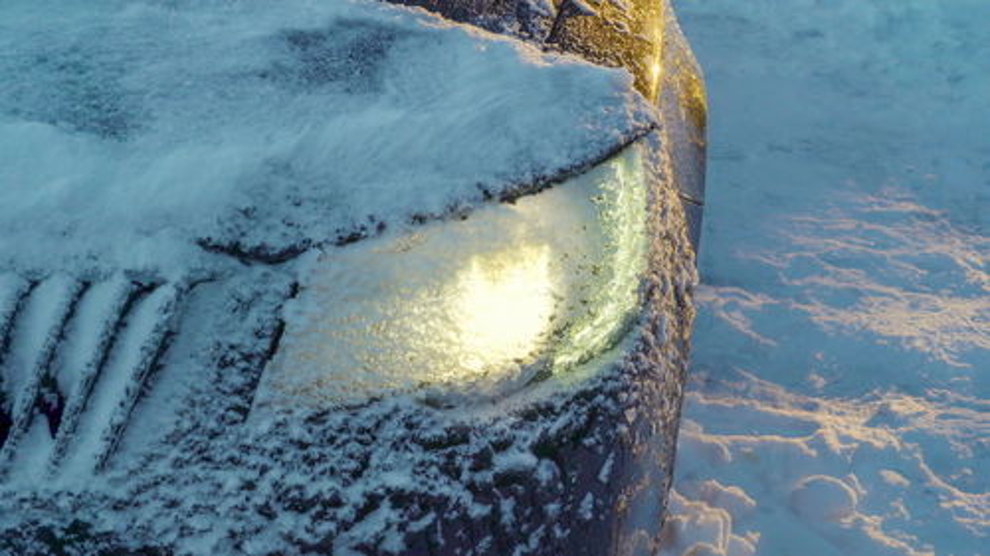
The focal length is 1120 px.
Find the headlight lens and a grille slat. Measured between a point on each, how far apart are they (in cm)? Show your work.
Headlight lens: pixel (472, 295), depth ≈ 113.2 cm
Grille slat: pixel (117, 382), depth ≈ 102.5 cm
Offset in the image plane ≈ 33.3 cm
Depth offset = 113.2 - 102.5 = 10.7 cm
Distance = √(offset in the image plane² + depth offset²) = √(33.3² + 10.7²) = 35.0 cm
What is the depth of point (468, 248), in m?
1.160
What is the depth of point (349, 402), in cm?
104.0
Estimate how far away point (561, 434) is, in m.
1.076
